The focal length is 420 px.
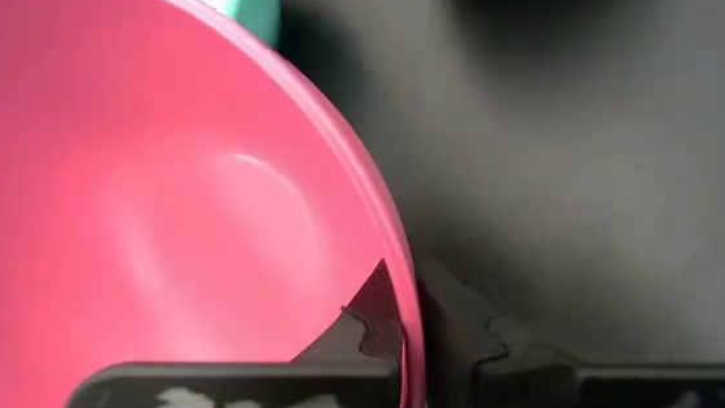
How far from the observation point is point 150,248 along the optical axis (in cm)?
15.0

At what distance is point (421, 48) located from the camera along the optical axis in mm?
266

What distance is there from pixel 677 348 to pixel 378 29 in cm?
24.3

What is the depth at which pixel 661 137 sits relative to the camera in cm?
19.1

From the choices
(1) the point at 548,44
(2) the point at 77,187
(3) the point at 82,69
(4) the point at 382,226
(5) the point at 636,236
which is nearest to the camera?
(4) the point at 382,226

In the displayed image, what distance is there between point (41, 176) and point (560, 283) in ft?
0.70

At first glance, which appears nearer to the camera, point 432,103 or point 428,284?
point 428,284

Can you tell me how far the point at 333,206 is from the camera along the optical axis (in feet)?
0.41

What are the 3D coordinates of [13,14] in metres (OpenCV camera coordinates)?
(-0.088, -0.047, 0.107)

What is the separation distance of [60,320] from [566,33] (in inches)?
10.30

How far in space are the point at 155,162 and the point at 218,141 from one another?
25 mm

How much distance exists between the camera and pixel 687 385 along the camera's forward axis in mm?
35

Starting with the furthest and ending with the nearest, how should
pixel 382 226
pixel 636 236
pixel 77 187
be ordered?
pixel 636 236 → pixel 77 187 → pixel 382 226

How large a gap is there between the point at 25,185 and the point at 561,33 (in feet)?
0.81

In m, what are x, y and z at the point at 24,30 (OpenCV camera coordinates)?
(-0.088, -0.045, 0.110)

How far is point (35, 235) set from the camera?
0.14 metres

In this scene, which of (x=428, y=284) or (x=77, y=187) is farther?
(x=77, y=187)

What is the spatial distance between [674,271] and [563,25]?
0.444 feet

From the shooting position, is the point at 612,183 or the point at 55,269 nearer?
the point at 55,269

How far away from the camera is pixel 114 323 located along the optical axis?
0.15 metres

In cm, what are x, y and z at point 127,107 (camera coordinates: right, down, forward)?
(-7.3, -3.0, 13.2)

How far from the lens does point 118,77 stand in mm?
124

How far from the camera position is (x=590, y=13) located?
0.22m
